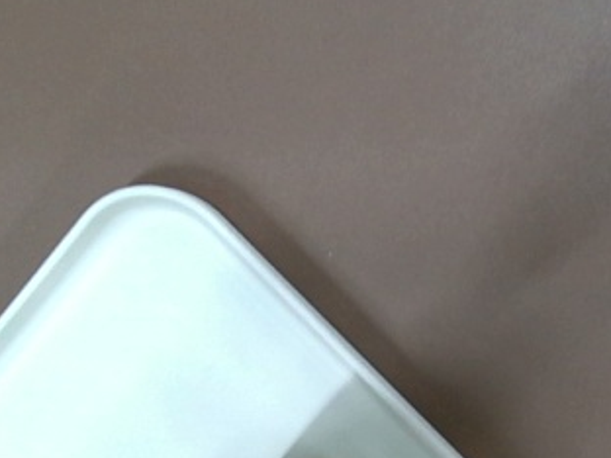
The depth of pixel (455, 96) is 23.7 cm.
The picture puts pixel (288, 61) at a depth of 25.2 cm.
The distance between the camera and pixel (226, 147) comes out to 26.2 cm.
The estimated depth of pixel (169, 288) from the camera is 26.9 cm.
Measured from the camera, pixel (271, 65) is 25.4 cm away.
Looking through the camera, pixel (427, 163) is about 24.2 cm away.
The estimated depth of pixel (394, 231) from the camera is 24.8 cm.
